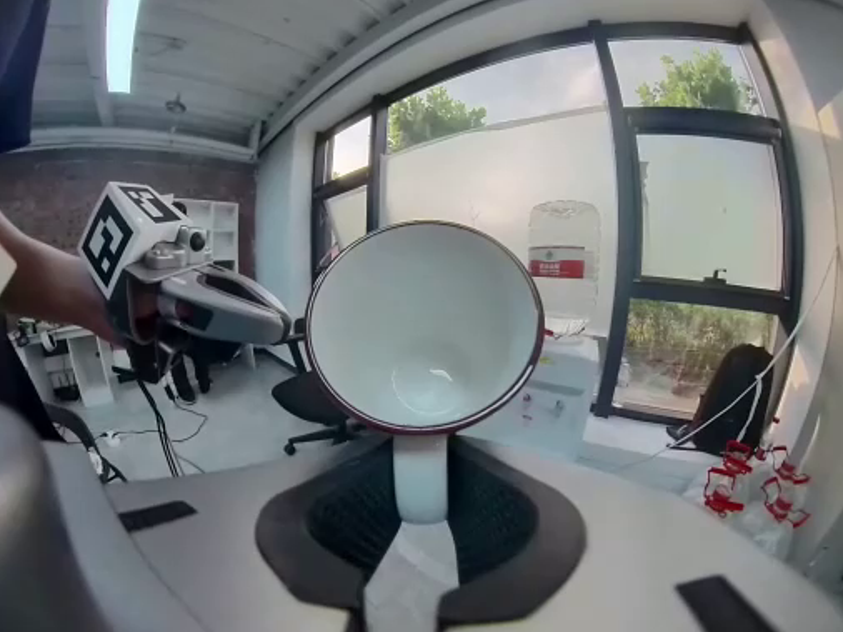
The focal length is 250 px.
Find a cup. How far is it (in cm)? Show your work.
Pixel: (422, 329)
Edge pixels: (346, 412), (539, 296)
Span in pixels = sqrt((539 - 346)**2 + (412 - 296)**2) = 225 px
True span ~ 8.6 cm
Depth = focal length * true span / span in pixels = 250 * 8.6 / 225 = 9.6 cm
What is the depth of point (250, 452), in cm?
125.2
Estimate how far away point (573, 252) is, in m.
0.713
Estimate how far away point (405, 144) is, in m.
1.809
